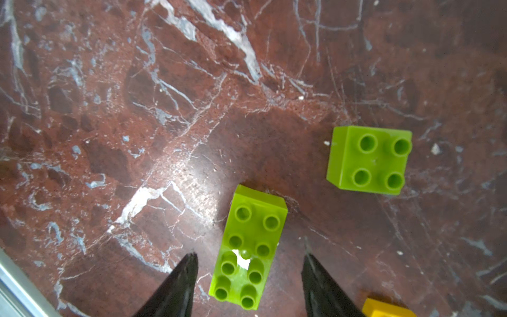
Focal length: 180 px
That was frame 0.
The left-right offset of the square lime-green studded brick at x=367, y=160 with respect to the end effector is 6 cm to the right.
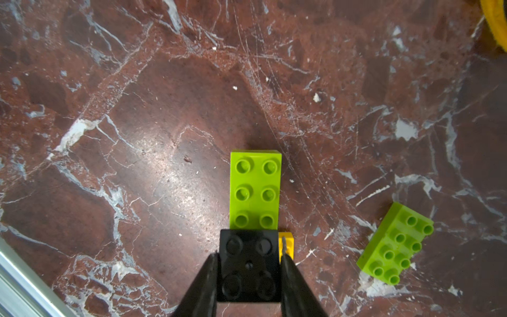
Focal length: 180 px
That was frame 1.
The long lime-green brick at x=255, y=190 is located 4 cm from the end effector's fingertips.
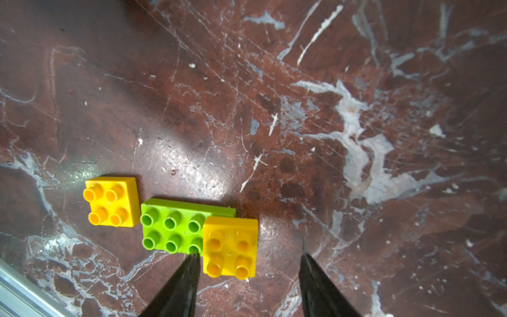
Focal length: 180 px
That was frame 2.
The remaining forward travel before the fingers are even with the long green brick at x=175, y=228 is 2 cm.
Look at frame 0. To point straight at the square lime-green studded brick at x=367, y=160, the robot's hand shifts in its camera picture up.
